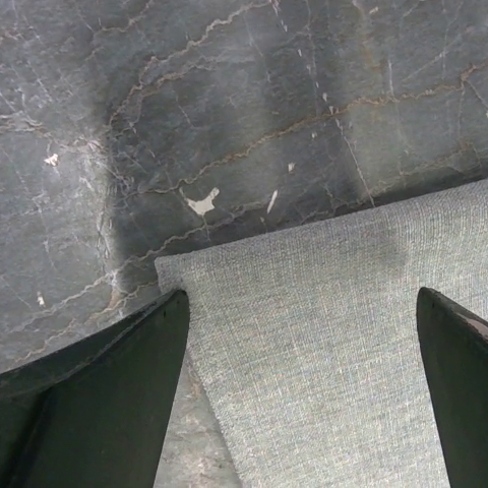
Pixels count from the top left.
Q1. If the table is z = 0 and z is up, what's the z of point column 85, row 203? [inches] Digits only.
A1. 0.0

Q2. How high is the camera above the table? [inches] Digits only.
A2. 5.6

